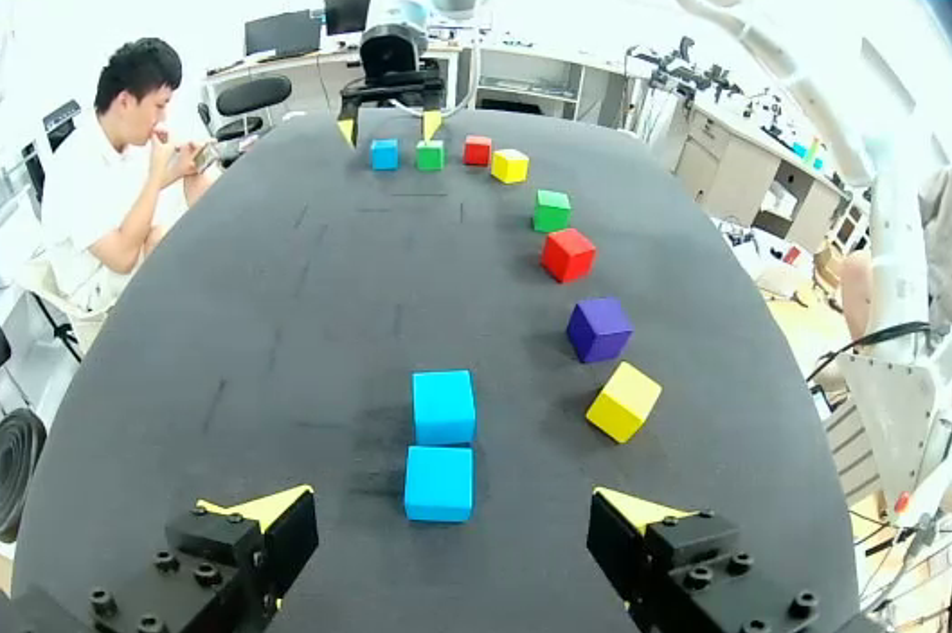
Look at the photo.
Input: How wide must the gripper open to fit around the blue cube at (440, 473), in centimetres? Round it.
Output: approximately 3 cm
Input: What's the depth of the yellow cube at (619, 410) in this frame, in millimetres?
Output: approximately 198 mm
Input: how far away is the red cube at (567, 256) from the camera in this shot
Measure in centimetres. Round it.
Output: approximately 28 cm
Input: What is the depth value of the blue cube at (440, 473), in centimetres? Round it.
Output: approximately 17 cm
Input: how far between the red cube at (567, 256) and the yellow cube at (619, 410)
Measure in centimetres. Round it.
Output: approximately 14 cm
